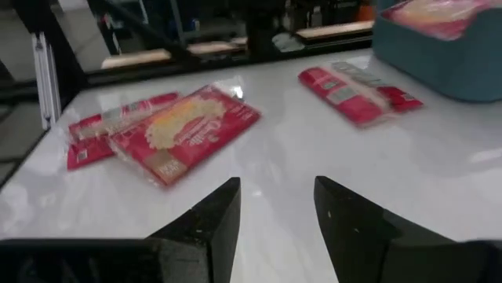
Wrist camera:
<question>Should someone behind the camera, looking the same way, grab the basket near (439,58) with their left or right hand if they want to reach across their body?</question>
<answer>left</answer>
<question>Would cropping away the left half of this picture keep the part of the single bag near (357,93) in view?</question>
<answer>yes</answer>
